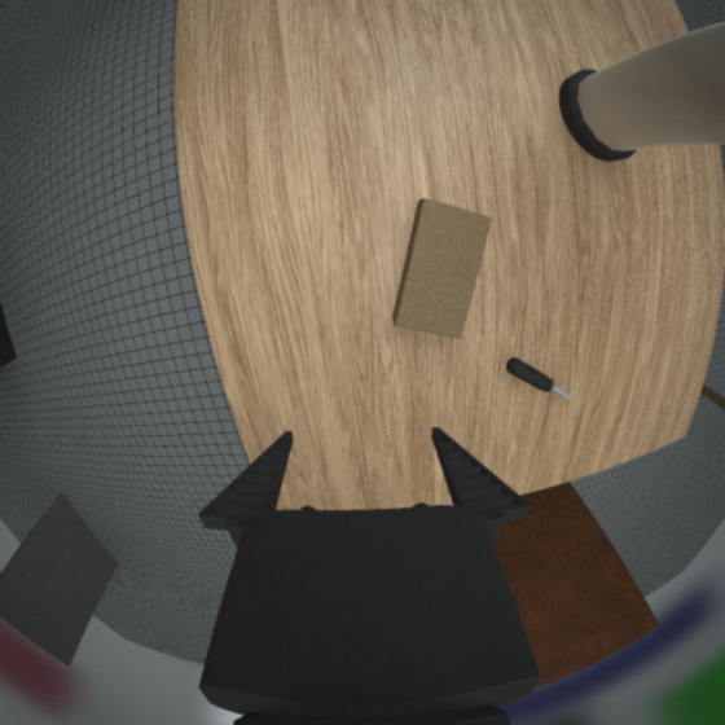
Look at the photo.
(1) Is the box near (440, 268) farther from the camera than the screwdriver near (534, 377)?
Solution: No.
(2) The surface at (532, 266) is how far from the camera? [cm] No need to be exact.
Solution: The surface at (532, 266) sits about 23 cm away.
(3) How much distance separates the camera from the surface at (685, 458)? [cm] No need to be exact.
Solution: It's about 127 cm away.
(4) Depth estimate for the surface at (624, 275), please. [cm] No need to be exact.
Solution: The depth is 23 cm.
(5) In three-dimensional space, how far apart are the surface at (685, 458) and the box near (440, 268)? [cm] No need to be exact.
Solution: 241 cm
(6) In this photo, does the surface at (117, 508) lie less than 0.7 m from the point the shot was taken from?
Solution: No.
